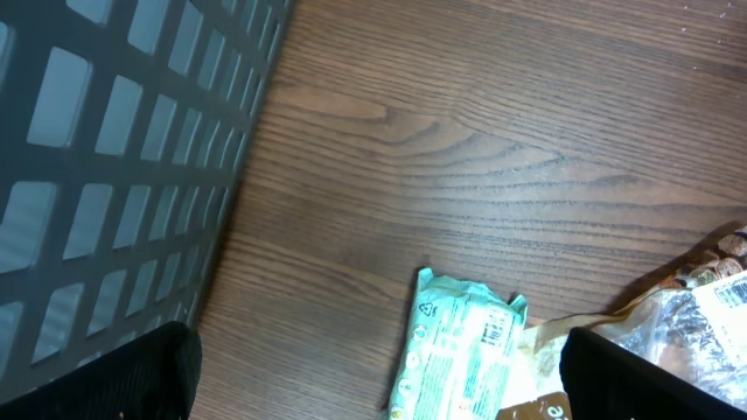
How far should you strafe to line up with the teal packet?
Right: 62 millimetres

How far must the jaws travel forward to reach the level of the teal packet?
About 125 millimetres

